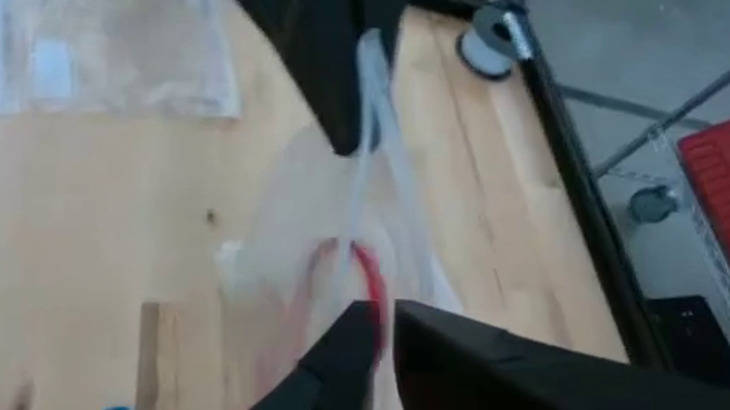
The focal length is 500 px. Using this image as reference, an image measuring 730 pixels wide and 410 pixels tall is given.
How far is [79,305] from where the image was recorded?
0.827ft

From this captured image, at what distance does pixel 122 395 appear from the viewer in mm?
238

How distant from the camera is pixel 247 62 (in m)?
0.39

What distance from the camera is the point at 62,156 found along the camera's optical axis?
29.1 cm

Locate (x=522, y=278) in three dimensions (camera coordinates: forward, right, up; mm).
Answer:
(395, 122, -58)

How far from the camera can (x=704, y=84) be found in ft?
8.38

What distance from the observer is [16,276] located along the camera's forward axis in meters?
0.25

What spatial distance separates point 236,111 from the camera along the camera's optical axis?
1.187ft

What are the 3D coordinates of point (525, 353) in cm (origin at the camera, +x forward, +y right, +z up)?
(6.6, 2.1, -2.0)

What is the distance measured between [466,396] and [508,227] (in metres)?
0.37

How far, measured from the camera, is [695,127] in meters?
1.46

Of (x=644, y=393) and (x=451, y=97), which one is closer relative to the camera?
(x=644, y=393)

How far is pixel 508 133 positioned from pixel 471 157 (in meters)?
0.06

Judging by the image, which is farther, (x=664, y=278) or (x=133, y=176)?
(x=664, y=278)

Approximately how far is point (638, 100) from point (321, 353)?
8.129 ft

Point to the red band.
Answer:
(374, 284)

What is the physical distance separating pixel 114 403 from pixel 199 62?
24.6cm
